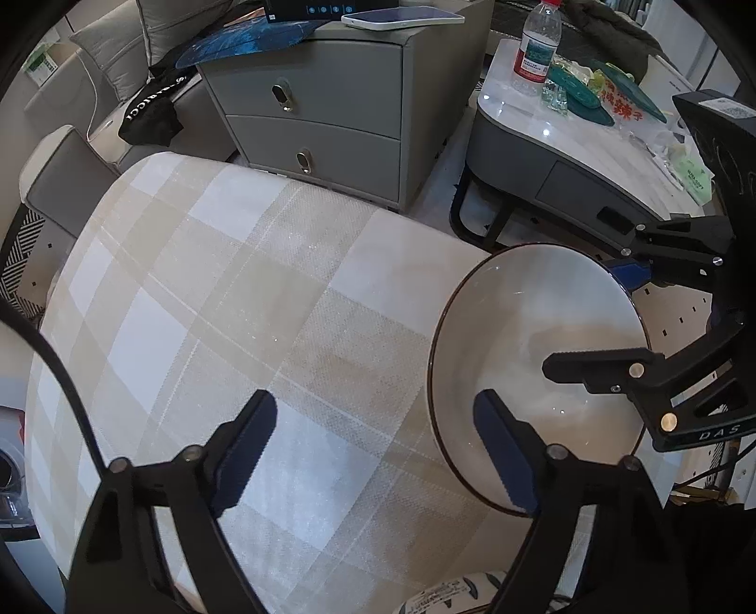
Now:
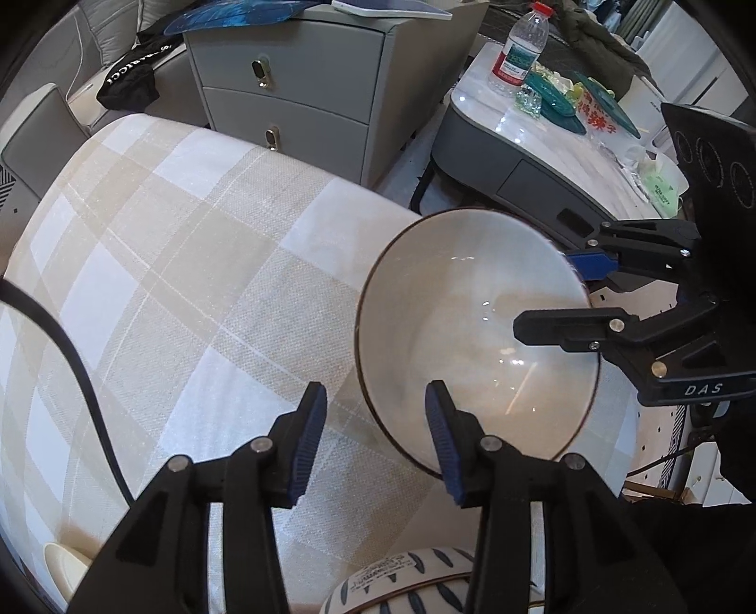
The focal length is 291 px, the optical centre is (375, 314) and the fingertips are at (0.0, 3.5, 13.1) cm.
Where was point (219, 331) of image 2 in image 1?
[276, 377]
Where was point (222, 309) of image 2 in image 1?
[276, 355]
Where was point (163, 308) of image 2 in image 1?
[216, 355]
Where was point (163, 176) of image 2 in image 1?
[199, 218]
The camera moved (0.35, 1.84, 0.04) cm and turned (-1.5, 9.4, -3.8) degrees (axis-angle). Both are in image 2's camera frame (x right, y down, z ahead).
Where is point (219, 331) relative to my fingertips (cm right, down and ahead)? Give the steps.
Match in image 1: (276, 377)
Lens distortion: significant, but it mostly cancels in the depth
Corrected for the turn = (276, 377) rotated by (1.5, -9.4, 3.8) degrees = (216, 365)
Shift in y = 365 - 331 = 34 px
Pixels from centre = 365 - 314 = 51 px
Depth = (focal length * move down - pixels from centre * move ahead) / shift = (291 * 1.84 - 51 * 0.04) / 34 = (535.44 - 2.04) / 34 = 533.4 / 34 = 15.7 cm
Right of the camera ~ -9.4 cm
Down from the camera ~ 1.1 cm
Offset = (right, down, depth) - fingertips = (-9.4, 1.1, 15.7) - (0.0, 3.5, 13.1) = (-9.4, -2.4, 2.6) cm
Is that point where the fingertips would close? no
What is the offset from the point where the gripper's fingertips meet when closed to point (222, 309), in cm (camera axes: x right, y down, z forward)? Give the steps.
Match in image 1: (276, 355)
Lens distortion: too large to triangulate
Estimated depth ~ 15.3 cm
Right of the camera ~ -8.9 cm
Down from the camera ~ -0.3 cm
Offset = (right, down, depth) - fingertips = (-8.9, -0.3, 15.3) - (0.0, 3.5, 13.1) = (-8.9, -3.8, 2.2) cm
Is that point where the fingertips would close? no
